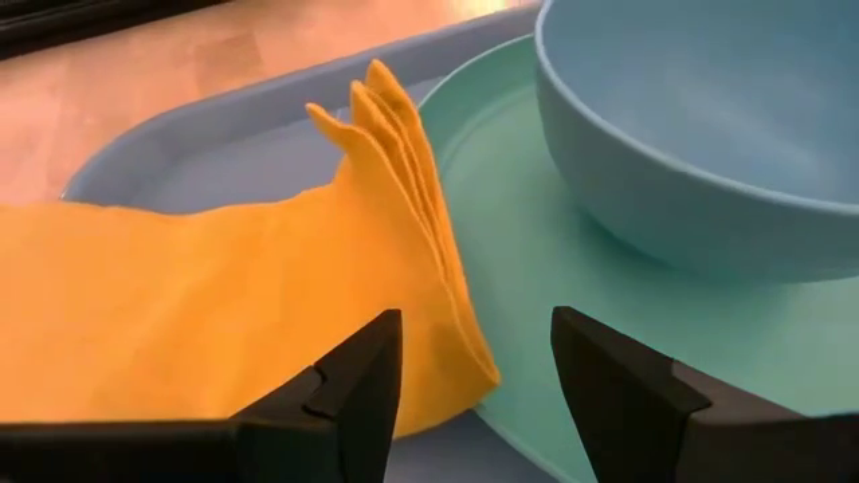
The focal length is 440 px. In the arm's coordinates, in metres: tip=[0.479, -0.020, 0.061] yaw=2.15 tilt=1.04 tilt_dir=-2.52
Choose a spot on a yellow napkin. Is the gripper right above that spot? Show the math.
Yellow napkin: at (171, 310)
Going straight down, the gripper lands at: (474, 344)
Gap right in the picture ≈ -0.120 m
Gap up in the picture ≈ 0.036 m
Picture right, in the arm's axes = (cos(yaw), sin(yaw)) = (cos(2.15), sin(2.15)) = (-0.547, 0.837)
Picture up, in the arm's axes = (-sin(yaw), cos(yaw)) = (-0.837, -0.547)
Move = gap right * picture right + gap up * picture up = -0.120 * (-0.547, 0.837) + 0.036 * (-0.837, -0.547) = (0.036, -0.120) m
New position = tip + move = (0.479, -0.020) + (0.036, -0.120) = (0.515, -0.140) m
Distance to move = sqrt(0.036^2 + (-0.120)^2) = 0.125 m
Lined up (within 0.02 m)? 0.125 >= 0.02, so no
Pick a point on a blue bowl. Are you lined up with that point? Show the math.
Blue bowl: at (699, 89)
Going straight down, the gripper lands at: (474, 344)
Gap right in the picture ≈ 0.102 m
Gap up in the picture ≈ 0.111 m
Picture right, in the arm's axes = (cos(yaw), sin(yaw)) = (cos(2.15), sin(2.15)) = (-0.547, 0.837)
Picture up, in the arm's axes = (-sin(yaw), cos(yaw)) = (-0.837, -0.547)
Move = gap right * picture right + gap up * picture up = 0.102 * (-0.547, 0.837) + 0.111 * (-0.837, -0.547) = (-0.149, 0.025) m
New position = tip + move = (0.479, -0.020) + (-0.149, 0.025) = (0.330, 0.005) m
Distance to move = sqrt((-0.149)^2 + 0.025^2) = 0.151 m
Lined up (within 0.02 m)? 0.151 >= 0.02, so no
